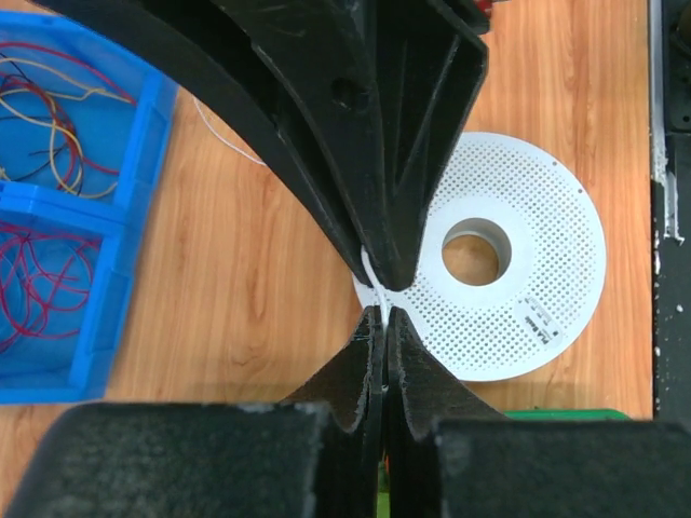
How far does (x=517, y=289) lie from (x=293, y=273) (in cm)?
20.7

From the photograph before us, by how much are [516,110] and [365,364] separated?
41.8 cm

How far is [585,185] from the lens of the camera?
1.380ft

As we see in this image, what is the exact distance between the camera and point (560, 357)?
398mm

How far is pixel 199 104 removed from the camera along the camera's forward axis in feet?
1.622

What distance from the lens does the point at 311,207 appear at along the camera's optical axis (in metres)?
0.135

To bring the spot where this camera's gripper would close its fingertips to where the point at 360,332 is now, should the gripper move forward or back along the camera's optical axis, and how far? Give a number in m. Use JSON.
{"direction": "back", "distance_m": 0.029}

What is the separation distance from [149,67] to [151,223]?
14.5cm

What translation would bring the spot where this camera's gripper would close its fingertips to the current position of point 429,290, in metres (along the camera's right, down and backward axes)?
(0.052, 0.006, -0.211)

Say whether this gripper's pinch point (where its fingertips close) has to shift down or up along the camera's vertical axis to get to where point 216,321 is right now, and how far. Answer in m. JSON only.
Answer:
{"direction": "down", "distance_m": 0.040}

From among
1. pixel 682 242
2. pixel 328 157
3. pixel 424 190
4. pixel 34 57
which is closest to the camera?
pixel 328 157

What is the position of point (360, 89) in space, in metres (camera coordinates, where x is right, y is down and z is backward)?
(0.003, -0.034, -0.094)

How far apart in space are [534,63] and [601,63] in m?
0.066

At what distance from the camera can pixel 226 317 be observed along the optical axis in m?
0.450

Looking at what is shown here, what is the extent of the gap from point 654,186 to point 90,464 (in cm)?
49.3

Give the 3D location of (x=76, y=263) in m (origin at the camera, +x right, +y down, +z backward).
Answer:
(-0.260, 0.005, -0.478)

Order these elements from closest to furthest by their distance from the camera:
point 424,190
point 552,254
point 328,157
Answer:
point 328,157 < point 424,190 < point 552,254

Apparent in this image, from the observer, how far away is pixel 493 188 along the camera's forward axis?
0.367m

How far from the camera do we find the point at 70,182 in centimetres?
49.3

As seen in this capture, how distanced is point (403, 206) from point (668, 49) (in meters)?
0.450

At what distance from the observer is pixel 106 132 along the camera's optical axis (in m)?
0.500

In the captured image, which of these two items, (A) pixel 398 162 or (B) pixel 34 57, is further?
(B) pixel 34 57

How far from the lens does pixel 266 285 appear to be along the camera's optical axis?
450 mm

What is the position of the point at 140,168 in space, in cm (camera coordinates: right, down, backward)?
(-18.2, -8.1, -43.6)

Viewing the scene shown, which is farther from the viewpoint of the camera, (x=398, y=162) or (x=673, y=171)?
(x=673, y=171)

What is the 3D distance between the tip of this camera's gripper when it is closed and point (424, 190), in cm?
4.3

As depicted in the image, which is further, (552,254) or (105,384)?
(105,384)
